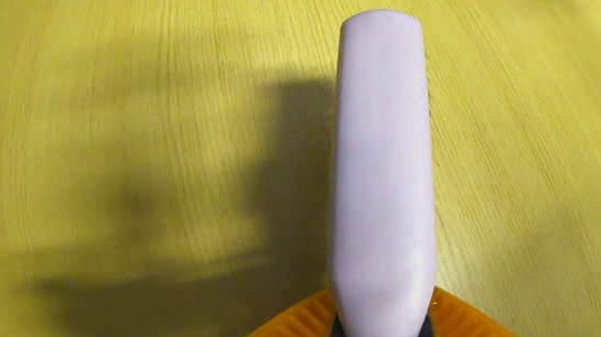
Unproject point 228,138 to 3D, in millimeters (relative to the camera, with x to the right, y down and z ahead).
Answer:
(-42, -19, 200)

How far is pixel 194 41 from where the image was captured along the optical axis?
0.710 feet

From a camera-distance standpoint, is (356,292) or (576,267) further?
(576,267)

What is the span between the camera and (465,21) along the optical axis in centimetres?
23.6

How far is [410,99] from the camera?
0.359ft

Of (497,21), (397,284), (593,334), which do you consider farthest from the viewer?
(497,21)

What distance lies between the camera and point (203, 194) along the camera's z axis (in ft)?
0.629

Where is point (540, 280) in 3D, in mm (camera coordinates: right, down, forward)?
(154, 93, 186)

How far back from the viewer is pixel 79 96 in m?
0.198

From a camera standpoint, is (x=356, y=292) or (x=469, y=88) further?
(x=469, y=88)

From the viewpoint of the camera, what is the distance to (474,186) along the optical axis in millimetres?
201

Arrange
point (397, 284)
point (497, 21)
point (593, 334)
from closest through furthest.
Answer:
1. point (397, 284)
2. point (593, 334)
3. point (497, 21)

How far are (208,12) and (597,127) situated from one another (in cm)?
33.2

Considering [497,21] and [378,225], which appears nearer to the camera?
[378,225]

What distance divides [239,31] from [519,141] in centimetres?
21.5

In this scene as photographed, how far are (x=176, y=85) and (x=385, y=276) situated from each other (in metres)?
0.176

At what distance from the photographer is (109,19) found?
21.5cm

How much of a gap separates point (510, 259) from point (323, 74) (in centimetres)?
18.1

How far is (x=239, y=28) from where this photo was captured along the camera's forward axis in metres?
0.222

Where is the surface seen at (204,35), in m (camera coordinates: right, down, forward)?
(-0.069, -0.098, 0.218)

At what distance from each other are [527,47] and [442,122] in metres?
0.129

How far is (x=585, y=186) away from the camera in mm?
205

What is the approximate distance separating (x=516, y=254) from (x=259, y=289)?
0.521 ft
